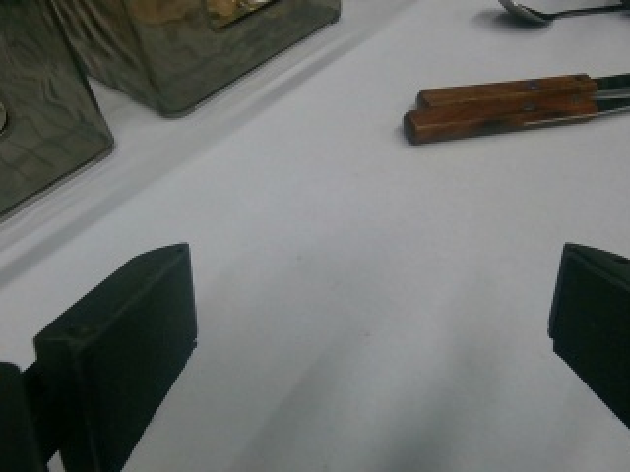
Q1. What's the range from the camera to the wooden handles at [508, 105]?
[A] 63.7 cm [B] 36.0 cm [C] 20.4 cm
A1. [C]

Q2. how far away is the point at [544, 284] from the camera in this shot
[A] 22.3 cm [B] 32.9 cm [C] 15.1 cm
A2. [C]

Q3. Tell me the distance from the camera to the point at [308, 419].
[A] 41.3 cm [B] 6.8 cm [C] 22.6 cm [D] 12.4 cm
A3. [D]

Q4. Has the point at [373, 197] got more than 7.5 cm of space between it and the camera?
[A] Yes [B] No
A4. [A]

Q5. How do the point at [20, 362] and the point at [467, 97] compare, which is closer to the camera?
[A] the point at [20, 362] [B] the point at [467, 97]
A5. [A]

